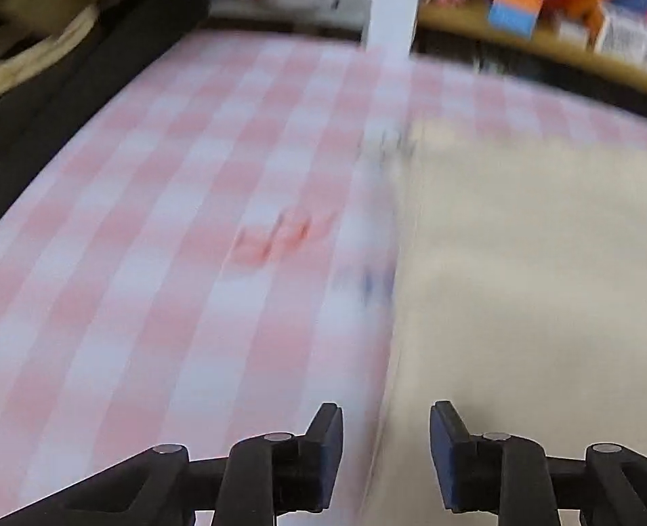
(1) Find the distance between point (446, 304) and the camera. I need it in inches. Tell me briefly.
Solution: Point (446, 304) sits 9.5 in from the camera.
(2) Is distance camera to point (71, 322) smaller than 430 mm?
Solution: Yes
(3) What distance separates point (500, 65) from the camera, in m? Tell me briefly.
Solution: Point (500, 65) has a depth from the camera of 0.450 m.
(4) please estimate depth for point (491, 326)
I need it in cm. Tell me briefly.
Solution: Point (491, 326) has a depth from the camera of 23.3 cm.
